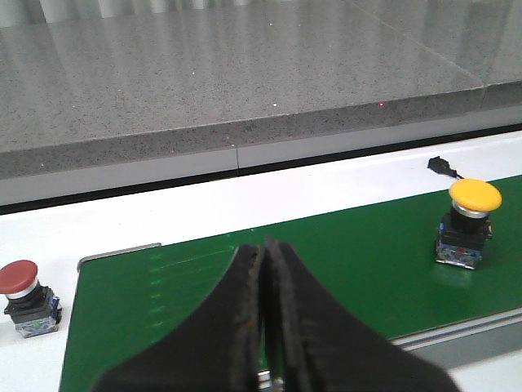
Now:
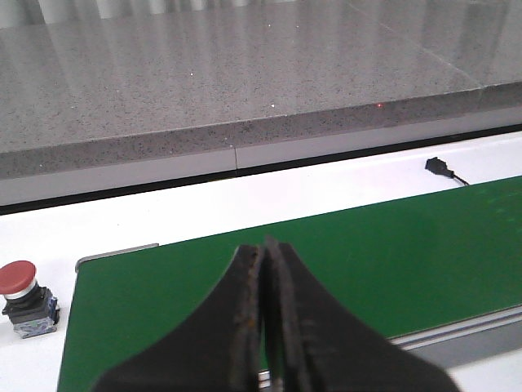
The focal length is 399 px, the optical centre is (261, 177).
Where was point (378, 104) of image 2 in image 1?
[381, 103]
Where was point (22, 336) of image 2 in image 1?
[24, 336]
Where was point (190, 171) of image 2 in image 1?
[192, 170]
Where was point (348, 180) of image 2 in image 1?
[350, 180]
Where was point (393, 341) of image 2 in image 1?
[394, 342]
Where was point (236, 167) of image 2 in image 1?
[238, 166]
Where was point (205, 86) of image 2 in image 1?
[206, 86]
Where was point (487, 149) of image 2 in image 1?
[490, 148]
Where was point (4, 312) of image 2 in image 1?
[6, 311]
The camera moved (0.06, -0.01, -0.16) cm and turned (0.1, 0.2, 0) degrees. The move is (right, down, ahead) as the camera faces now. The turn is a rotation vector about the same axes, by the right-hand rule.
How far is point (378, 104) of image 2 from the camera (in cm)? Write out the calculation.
Match in image 1: (381, 103)
Lens distortion: small
Corrected for the turn = (381, 103) rotated by (-0.1, -0.2, 0) degrees = (379, 104)
Shift in x = 379 - 378 = 1 px, too small to triangulate
Estimated depth ~ 57.6 cm
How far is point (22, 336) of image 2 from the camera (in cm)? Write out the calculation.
Match in image 1: (24, 336)
Lens distortion: small
Corrected for the turn = (24, 336) rotated by (-0.1, -0.2, 0) degrees = (22, 337)
Shift in y = 337 - 336 = 1 px, too small to triangulate
Estimated depth ~ 40.4 cm
